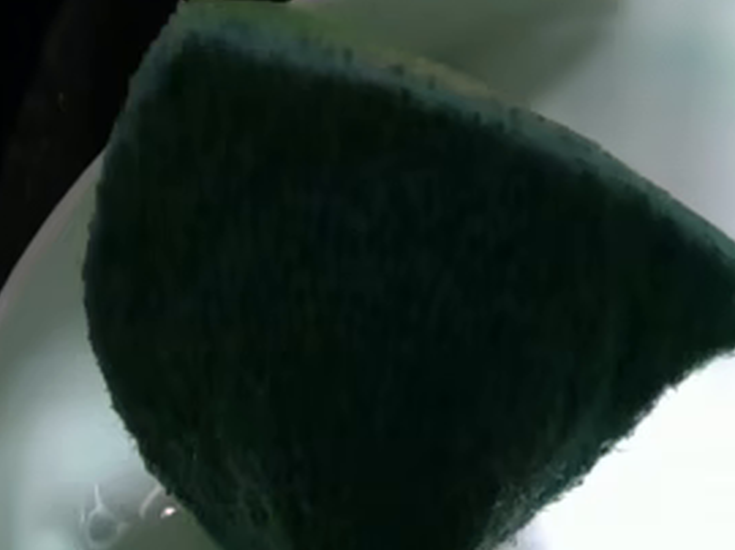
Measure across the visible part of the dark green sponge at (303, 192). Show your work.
Actual size ≈ 6.0 cm
Opposite edges: (167, 29), (556, 494)
Size in pixels = √((556 - 167)² + (494 - 29)²) = 606 px
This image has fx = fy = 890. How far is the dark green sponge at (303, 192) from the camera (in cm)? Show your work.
Distance from the camera = focal length · actual size / size in pixels = 890 · 6.0 / 606 = 8.8 cm
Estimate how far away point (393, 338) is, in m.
0.084
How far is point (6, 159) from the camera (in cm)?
11.6
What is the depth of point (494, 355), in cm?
8.4
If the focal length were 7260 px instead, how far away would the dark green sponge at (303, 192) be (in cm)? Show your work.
Distance from the camera = focal length · actual size / size in pixels = 7260 · 6.0 / 606 = 71.9 cm
